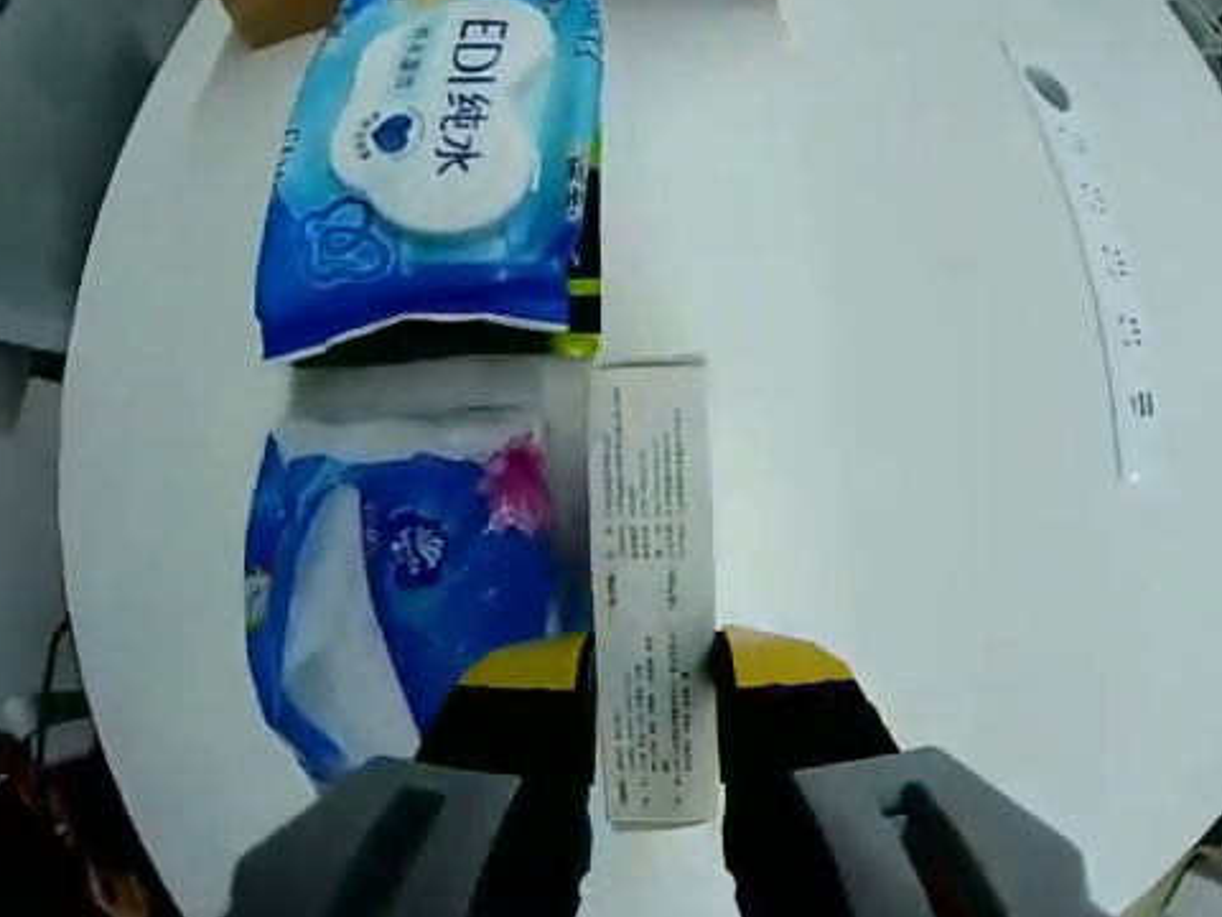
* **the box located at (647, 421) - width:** 2.7 centimetres
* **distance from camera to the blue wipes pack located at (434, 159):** 14.8 centimetres
